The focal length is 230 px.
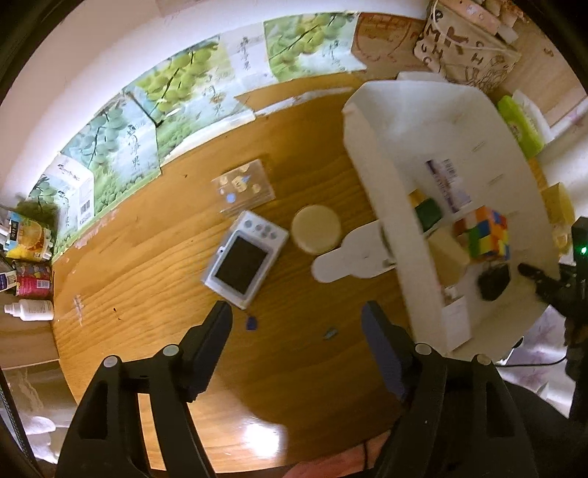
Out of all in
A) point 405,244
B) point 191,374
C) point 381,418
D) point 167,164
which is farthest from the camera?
point 167,164

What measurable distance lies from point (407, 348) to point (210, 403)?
0.848 ft

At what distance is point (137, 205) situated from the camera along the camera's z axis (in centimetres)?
26.0

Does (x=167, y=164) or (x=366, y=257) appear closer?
(x=366, y=257)

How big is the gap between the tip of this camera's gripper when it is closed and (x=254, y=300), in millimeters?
116

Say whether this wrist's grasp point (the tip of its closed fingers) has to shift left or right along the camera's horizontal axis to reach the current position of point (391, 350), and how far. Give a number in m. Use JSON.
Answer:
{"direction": "right", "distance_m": 0.037}

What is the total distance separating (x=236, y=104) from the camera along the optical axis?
27.6 centimetres

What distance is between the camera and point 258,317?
0.764 feet

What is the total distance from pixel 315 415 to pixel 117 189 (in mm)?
422

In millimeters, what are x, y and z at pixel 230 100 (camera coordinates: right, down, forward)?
(-96, -218, 280)

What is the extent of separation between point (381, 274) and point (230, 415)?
250 mm

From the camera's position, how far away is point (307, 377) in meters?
0.221

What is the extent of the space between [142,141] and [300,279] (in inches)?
12.92

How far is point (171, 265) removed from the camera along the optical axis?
245 mm

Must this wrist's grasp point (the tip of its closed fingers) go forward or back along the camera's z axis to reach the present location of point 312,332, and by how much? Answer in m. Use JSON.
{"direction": "forward", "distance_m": 0.098}

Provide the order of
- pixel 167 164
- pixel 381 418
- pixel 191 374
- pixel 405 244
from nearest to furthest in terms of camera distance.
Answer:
pixel 191 374 < pixel 405 244 < pixel 381 418 < pixel 167 164

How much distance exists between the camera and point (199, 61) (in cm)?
21.7

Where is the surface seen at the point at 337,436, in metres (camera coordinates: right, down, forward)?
(0.054, 0.239, 0.205)

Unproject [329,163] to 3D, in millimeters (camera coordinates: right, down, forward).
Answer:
(42, -99, 258)

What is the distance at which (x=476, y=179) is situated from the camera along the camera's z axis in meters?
0.247

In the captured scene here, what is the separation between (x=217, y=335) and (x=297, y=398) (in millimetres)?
189

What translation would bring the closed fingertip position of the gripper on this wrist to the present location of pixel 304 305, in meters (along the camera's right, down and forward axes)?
(0.010, 0.027, 0.103)

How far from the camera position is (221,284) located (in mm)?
215

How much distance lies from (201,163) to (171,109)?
134 mm

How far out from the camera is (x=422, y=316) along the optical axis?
18.2cm

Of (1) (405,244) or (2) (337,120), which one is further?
(2) (337,120)

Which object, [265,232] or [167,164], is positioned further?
[167,164]
